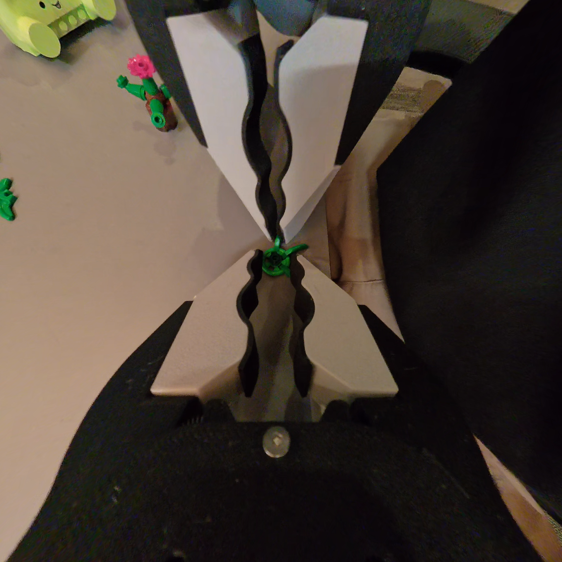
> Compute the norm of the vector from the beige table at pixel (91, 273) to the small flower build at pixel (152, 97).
11.4 cm
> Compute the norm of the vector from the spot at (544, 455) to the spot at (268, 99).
27.4 cm
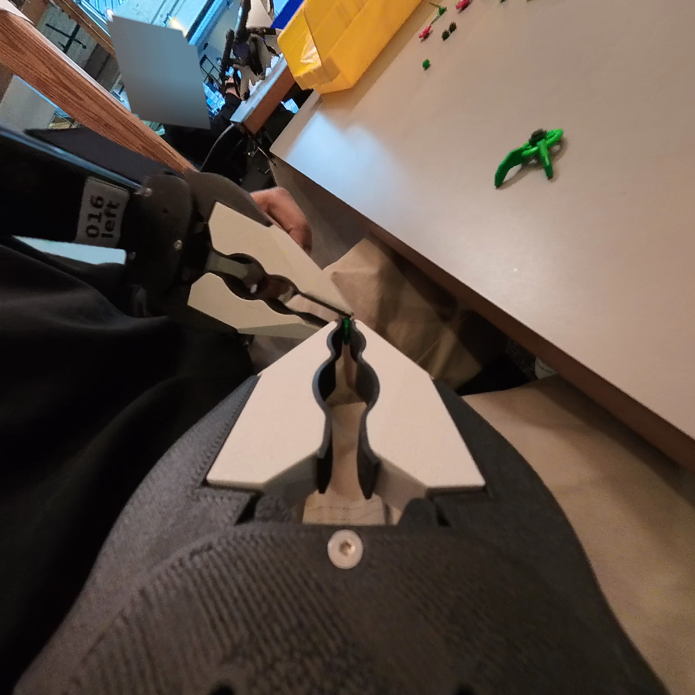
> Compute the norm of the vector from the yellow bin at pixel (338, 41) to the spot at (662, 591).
59.2 cm
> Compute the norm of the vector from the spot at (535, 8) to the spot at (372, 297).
23.5 cm
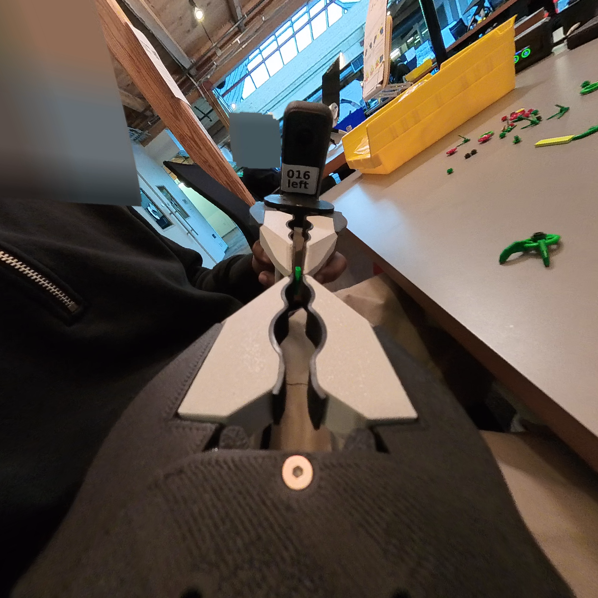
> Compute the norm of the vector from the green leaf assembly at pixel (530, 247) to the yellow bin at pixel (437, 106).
45.9 cm
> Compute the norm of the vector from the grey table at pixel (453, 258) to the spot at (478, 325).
7.9 cm
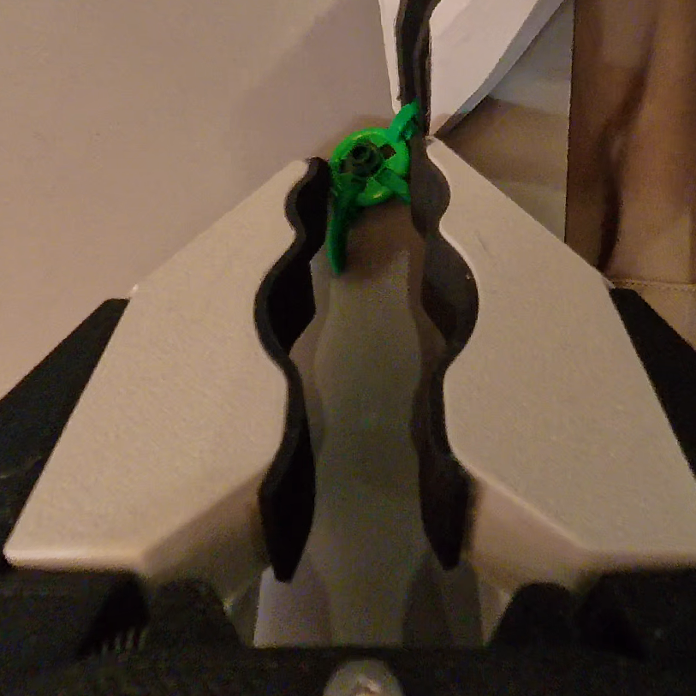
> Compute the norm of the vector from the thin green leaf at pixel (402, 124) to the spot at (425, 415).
6.2 cm
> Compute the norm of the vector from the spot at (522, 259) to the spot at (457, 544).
4.2 cm
